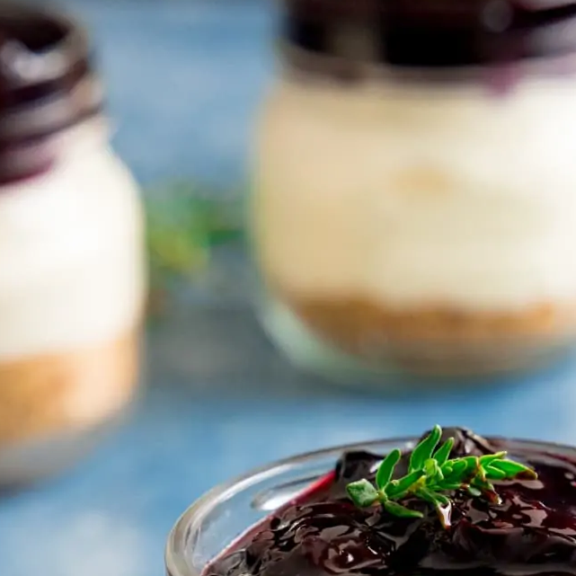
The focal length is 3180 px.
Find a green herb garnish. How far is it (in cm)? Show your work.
Location: (431, 478)
Opposite edges: (346, 492), (524, 464)
Span in the image = sqrt((524 - 346)^2 + (492 - 464)^2) = 180 px
Real span ≈ 2.2 cm
Depth = focal length * real span / span in the image = 3180 * 2.2 / 180 = 38.9 cm
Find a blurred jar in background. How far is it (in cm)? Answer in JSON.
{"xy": [444, 155], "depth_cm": 62.0}
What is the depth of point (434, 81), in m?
0.613
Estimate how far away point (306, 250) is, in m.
0.642
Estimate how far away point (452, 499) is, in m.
0.390
